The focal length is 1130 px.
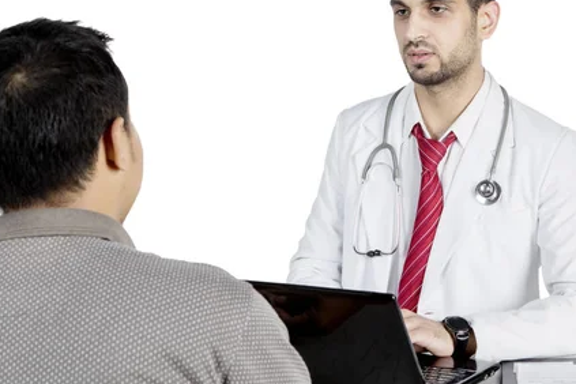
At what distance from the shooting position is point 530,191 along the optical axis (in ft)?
8.76

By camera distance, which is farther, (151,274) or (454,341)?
(454,341)

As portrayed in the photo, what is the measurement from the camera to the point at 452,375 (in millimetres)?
2095

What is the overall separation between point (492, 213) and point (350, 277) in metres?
0.40

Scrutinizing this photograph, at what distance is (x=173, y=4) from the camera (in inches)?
180

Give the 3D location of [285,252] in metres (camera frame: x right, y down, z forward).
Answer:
(-0.01, 0.25, 4.57)

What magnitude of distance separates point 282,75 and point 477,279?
200 cm

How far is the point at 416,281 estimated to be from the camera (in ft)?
8.96

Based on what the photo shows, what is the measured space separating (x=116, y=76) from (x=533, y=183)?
1510 mm

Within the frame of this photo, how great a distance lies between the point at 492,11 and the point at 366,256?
0.70 meters

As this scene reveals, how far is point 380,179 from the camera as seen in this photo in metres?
2.86

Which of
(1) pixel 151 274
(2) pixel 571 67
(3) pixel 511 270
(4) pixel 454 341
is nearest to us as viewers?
(1) pixel 151 274

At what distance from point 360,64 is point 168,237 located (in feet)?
3.46

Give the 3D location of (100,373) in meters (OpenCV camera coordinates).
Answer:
(-0.21, 0.20, 1.26)

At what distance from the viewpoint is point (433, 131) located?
2.86m

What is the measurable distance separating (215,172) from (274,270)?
464 mm

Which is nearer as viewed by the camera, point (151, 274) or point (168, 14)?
point (151, 274)

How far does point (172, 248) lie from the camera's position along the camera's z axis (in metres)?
4.63

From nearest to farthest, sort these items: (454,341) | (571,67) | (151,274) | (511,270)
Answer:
(151,274), (454,341), (511,270), (571,67)

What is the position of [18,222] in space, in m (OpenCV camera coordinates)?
(-0.32, 0.04, 1.34)

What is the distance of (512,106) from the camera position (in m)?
2.82

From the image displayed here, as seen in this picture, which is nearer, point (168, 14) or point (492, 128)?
point (492, 128)

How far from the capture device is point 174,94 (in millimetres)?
4601
